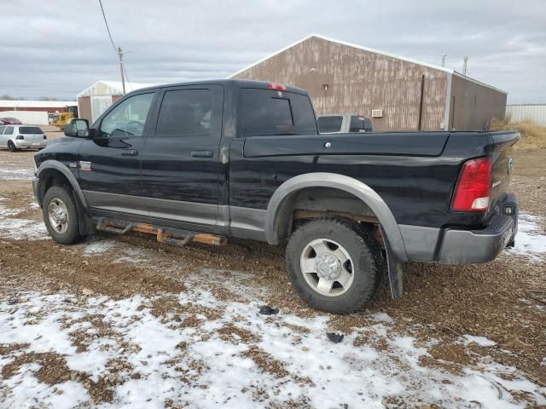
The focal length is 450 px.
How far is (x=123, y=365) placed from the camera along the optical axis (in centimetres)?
299

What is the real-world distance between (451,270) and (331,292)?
1793 mm

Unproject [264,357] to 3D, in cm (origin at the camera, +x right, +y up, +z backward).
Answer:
(-6, -106, -309)

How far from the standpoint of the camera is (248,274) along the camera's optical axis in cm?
474

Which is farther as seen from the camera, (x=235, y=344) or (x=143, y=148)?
(x=143, y=148)

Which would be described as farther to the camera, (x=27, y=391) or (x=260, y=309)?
(x=260, y=309)

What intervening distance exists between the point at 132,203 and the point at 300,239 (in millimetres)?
2168

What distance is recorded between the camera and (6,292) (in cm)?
425

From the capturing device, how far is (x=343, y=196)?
12.0 feet

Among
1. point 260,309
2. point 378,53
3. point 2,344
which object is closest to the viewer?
point 2,344

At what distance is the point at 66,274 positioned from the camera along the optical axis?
4730mm

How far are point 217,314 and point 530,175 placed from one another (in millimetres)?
12140

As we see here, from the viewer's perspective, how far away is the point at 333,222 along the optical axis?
3.63 metres

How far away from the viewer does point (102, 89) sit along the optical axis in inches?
1775

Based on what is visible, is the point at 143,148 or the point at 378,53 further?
the point at 378,53

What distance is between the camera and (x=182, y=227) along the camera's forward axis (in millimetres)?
4621

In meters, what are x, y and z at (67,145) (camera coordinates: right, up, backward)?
(-2.56, 0.74, -5.57)

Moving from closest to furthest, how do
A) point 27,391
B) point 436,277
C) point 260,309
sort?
1. point 27,391
2. point 260,309
3. point 436,277

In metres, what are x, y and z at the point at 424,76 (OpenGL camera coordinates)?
(8.08, 6.85, -23.80)

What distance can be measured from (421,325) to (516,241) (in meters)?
3.00

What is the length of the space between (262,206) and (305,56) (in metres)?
25.5

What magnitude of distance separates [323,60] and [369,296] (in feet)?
83.3

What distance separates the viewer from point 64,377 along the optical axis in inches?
113
